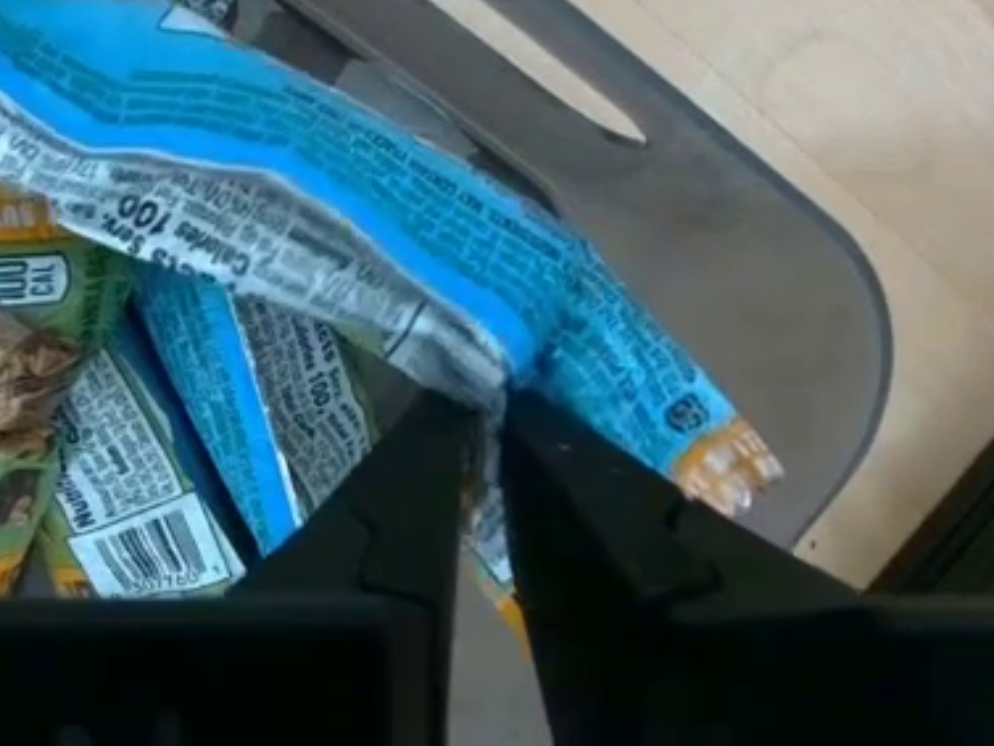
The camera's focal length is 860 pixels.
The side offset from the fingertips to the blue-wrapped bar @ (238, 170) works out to 0.03m to the left.
